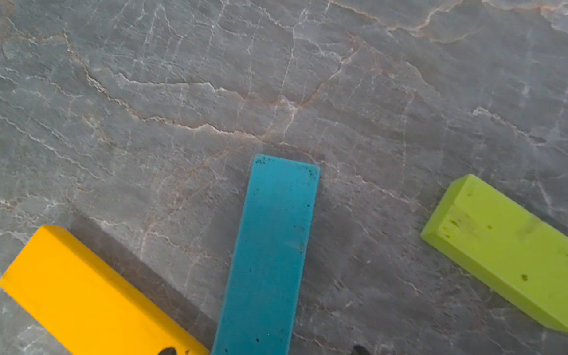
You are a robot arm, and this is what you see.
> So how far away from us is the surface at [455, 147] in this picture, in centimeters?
14.9 cm
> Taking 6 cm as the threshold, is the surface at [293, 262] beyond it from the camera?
Yes
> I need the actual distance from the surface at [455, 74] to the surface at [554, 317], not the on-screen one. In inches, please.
4.2 in
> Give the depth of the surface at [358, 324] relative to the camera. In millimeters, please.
127 mm
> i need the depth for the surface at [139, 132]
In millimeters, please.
151 mm
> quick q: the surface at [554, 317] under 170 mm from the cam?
Yes
